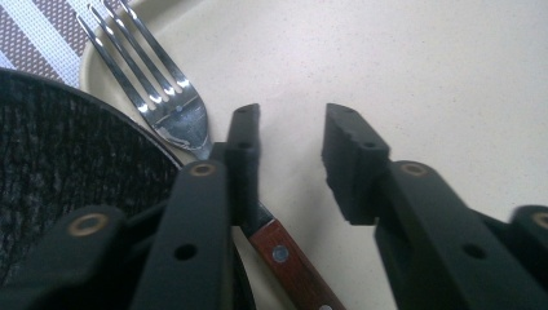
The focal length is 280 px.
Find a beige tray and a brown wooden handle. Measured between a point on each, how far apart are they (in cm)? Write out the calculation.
Beige tray: at (436, 66), depth ≈ 13.6 cm
Brown wooden handle: at (310, 293), depth ≈ 10.3 cm
Difference across the image ≈ 11.5 cm
Depth difference = 13.6 − 10.3 = 3.3 cm
Distance = √(difference across the image² + depth difference²) = √(11.5² + 3.3²) = 12.0 cm
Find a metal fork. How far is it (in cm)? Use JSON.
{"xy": [176, 118], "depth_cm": 11.9}
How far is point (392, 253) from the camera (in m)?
0.068
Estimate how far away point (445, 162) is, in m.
0.127
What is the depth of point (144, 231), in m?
0.066
